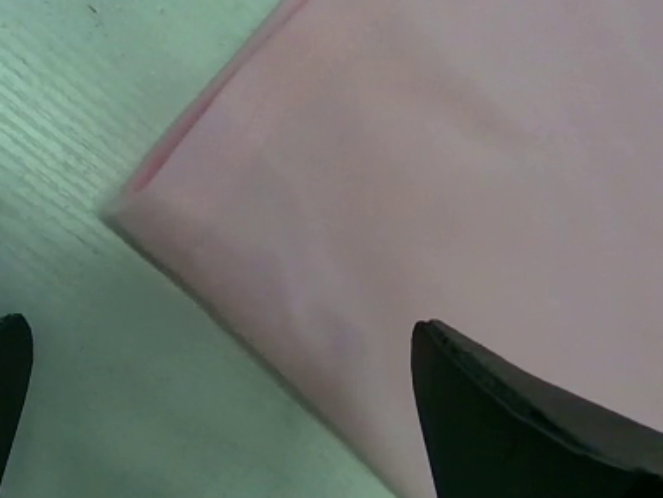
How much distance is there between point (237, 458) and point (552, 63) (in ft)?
0.487

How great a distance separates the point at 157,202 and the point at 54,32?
0.044 m

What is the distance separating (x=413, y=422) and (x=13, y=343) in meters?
0.117

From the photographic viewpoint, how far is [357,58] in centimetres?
18.3

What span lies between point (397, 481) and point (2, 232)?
0.130 meters

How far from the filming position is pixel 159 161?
0.159m

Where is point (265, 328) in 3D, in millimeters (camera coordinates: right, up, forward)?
(-17, -20, 176)

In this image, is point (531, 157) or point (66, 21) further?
point (531, 157)

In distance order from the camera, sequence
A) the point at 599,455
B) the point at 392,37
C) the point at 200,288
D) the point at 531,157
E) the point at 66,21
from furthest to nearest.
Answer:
the point at 531,157 → the point at 392,37 → the point at 200,288 → the point at 66,21 → the point at 599,455

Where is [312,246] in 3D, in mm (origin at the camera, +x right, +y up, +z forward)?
(-6, 1, 181)

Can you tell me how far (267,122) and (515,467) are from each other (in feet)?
0.346

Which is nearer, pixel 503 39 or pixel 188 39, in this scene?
pixel 188 39

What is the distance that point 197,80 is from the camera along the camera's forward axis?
162 mm

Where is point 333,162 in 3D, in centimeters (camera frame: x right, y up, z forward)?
(0.0, 2.3, 18.2)

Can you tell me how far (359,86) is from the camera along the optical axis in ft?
0.603

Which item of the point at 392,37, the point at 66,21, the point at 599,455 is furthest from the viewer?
the point at 392,37

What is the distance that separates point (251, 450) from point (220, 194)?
67mm

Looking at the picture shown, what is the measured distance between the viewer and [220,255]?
169 mm

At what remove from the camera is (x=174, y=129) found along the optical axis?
0.160m

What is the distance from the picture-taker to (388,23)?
0.186 m

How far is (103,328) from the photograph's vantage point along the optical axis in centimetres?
15.6

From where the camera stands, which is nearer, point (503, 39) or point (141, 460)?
point (141, 460)

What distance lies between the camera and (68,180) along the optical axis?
149mm
